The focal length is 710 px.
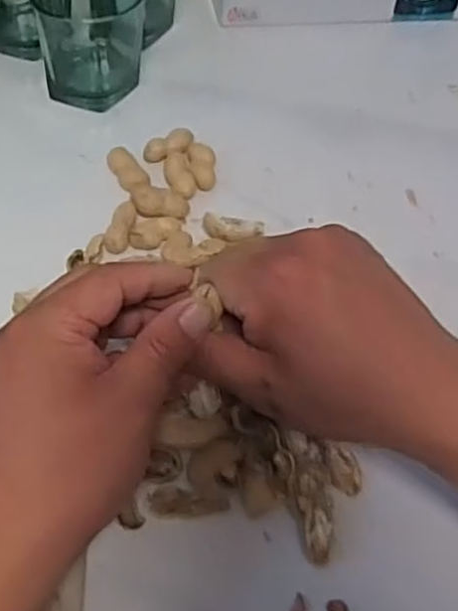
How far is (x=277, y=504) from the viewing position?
34.4 centimetres

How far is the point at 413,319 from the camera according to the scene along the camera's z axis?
0.300 meters

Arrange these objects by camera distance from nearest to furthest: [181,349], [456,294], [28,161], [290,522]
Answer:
[181,349], [290,522], [456,294], [28,161]

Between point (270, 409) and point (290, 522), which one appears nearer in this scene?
point (270, 409)

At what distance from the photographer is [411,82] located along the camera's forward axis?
543 millimetres

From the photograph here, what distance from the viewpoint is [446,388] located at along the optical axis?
0.283m

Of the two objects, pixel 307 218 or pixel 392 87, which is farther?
pixel 392 87

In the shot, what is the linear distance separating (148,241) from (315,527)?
17.8 centimetres

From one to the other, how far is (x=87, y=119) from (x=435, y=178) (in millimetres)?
247

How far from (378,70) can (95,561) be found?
41.4 centimetres

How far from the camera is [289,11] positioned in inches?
21.72

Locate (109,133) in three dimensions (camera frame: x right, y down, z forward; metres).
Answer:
(-0.088, -0.128, 0.510)

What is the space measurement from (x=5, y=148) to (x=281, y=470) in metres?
0.316

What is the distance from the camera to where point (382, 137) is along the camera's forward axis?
1.649ft

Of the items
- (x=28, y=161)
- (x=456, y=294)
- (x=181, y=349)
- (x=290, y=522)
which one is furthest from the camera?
(x=28, y=161)

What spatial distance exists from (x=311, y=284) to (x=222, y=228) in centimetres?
14.6

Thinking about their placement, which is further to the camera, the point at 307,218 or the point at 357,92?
the point at 357,92

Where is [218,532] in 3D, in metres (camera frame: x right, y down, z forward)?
(-0.006, 0.103, 0.341)

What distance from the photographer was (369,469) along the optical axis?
360 mm

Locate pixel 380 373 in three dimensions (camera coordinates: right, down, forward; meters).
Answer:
(0.057, 0.025, 0.284)

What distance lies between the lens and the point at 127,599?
1.067ft

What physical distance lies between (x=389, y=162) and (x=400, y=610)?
0.916ft

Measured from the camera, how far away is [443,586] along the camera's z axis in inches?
13.18
